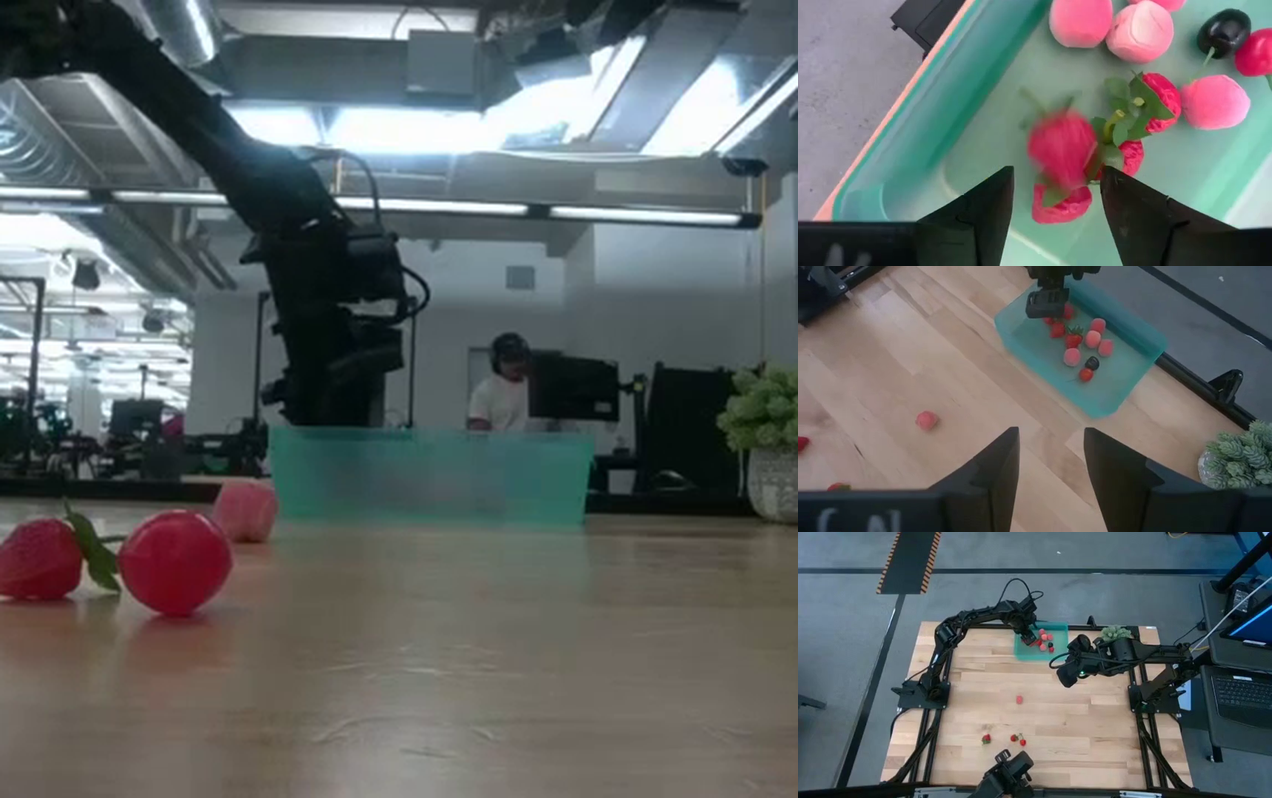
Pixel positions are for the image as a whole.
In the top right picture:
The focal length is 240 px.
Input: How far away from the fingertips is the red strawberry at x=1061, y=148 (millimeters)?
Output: 14 mm
